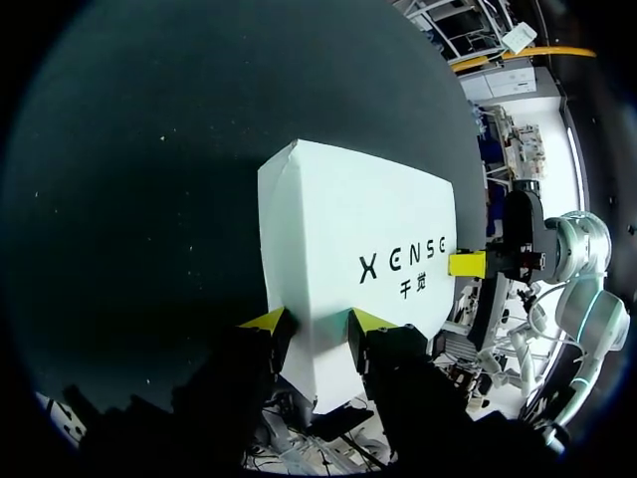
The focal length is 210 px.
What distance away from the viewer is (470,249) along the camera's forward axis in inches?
14.58

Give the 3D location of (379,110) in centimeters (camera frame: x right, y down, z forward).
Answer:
(6.1, -12.7, 18.2)

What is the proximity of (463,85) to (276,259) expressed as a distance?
172.71 inches

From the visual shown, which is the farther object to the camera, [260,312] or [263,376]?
[260,312]

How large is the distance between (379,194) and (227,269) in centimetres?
9.7

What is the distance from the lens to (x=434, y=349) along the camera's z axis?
136.7 cm

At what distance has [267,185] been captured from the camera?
10.4 centimetres

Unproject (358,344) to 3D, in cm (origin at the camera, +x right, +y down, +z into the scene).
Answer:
(1.7, 4.7, 8.1)

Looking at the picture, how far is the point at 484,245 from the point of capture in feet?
1.559

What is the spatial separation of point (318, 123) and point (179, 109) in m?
0.098

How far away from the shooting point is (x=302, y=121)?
133 millimetres

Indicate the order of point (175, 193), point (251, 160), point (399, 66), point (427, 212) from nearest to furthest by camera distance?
point (175, 193) → point (251, 160) → point (427, 212) → point (399, 66)

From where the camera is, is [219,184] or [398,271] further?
[398,271]

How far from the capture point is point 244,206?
113 mm

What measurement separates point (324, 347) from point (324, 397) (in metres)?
0.037

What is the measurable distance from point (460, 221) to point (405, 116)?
220 mm

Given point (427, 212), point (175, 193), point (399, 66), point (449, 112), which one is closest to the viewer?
point (175, 193)

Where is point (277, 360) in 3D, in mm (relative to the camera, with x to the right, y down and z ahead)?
(-18, 54, 77)

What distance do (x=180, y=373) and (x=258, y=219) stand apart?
112mm

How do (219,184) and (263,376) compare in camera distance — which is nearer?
(263,376)

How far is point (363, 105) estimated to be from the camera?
16.9 cm

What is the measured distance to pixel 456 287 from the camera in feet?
1.067

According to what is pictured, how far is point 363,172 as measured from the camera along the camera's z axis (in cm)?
11.0
